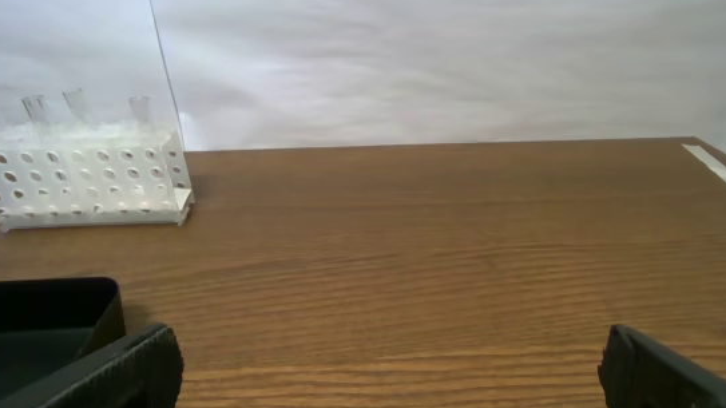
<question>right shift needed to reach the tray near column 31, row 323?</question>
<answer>No</answer>
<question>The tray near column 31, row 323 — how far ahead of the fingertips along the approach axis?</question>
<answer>Close to 13.7 cm.</answer>
